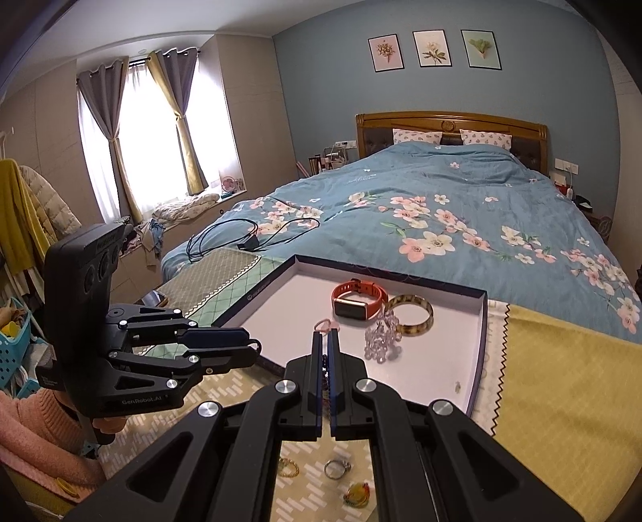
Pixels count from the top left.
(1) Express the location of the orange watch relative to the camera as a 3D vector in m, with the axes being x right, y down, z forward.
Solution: (0.045, 0.039, 0.291)
